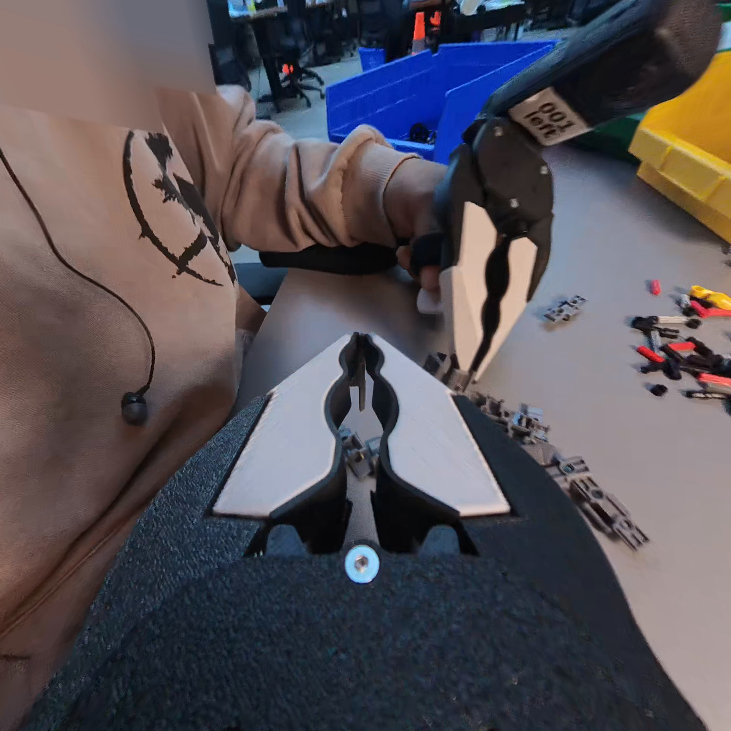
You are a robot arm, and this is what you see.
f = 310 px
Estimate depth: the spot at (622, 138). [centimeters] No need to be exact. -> approx. 39 centimeters
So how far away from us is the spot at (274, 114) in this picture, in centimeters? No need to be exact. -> approx. 364 centimeters
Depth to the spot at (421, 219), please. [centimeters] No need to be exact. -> approx. 22 centimeters
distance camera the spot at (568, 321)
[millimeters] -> approx. 247 millimeters
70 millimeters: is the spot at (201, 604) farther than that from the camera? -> no
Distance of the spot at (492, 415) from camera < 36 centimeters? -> yes
